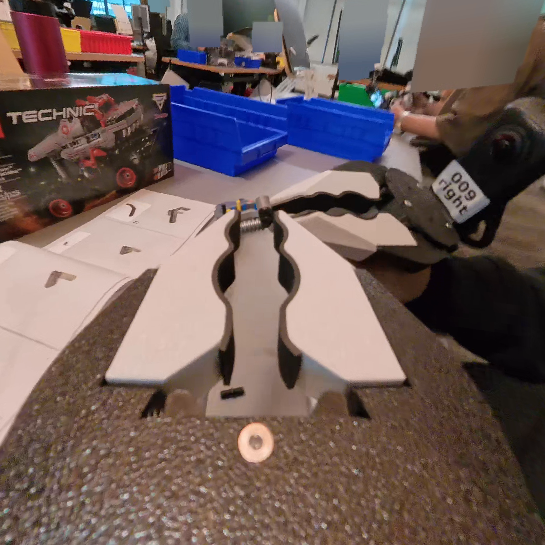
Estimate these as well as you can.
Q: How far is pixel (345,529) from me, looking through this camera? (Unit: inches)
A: Roughly 1.8in
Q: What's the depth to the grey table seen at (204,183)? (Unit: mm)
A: Roughly 468mm
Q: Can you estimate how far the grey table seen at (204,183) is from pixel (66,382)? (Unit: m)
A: Roughly 0.447m
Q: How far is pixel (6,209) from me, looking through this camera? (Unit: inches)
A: Roughly 10.7in
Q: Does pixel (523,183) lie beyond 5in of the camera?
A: Yes
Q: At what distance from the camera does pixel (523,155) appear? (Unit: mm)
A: Roughly 175mm
